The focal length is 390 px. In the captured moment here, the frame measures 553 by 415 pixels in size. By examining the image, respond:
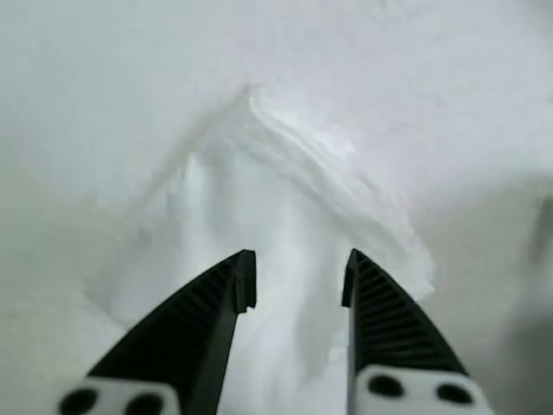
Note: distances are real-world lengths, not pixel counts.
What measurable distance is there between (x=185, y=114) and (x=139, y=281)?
0.106 metres

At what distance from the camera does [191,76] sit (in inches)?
8.62

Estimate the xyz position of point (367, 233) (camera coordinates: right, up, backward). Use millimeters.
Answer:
(54, -15, -229)

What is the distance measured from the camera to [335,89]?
0.708 feet

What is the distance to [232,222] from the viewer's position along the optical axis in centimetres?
23.2

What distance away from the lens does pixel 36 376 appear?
0.259 m

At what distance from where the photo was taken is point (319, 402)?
25.2 cm

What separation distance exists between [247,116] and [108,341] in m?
0.168

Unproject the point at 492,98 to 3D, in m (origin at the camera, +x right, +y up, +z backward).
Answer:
(0.118, 0.059, -0.213)

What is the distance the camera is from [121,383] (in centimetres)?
7.6

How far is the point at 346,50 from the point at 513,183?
4.70 inches

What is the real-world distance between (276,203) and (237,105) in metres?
0.060

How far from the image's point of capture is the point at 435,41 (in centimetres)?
20.9

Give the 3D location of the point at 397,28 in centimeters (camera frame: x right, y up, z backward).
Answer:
(6.4, 9.6, -20.9)

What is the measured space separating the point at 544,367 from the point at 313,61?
0.757 feet

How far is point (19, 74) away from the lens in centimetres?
22.4

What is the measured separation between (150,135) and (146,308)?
0.107 meters

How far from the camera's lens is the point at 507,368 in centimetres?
24.0
